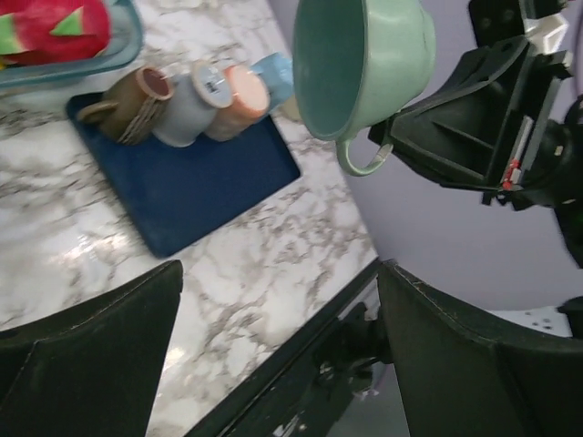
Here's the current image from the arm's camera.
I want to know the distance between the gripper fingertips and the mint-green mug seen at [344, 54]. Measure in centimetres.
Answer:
15.2 centimetres.
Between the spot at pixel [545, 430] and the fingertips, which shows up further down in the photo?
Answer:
The spot at pixel [545, 430].
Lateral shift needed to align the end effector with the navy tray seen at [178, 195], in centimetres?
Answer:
14.8 centimetres to the left.
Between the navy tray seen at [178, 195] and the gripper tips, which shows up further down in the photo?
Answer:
The gripper tips.
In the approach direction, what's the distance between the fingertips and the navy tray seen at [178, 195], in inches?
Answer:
10.0 inches.
